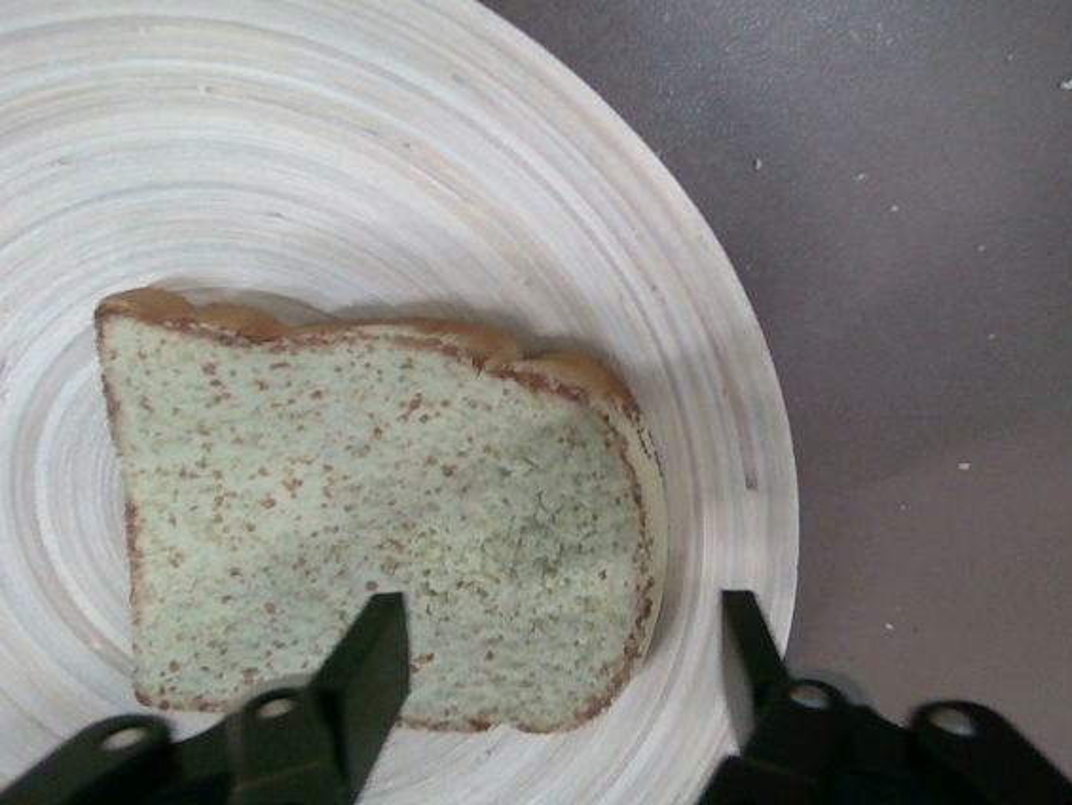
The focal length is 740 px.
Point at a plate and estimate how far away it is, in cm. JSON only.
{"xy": [255, 111], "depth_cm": 17.0}
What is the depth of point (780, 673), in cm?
12.0
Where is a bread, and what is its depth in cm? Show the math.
Location: (314, 468)
Endpoints: (126, 495), (665, 539)
Span in the image = sqrt((665 - 126)**2 + (539 - 495)**2) = 541 px
Physical span ~ 14.0 cm
Distance = focal length * physical span / span in the image = 740 * 14.0 / 541 = 19.1 cm
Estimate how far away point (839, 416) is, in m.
0.21
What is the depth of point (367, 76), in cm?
16.3
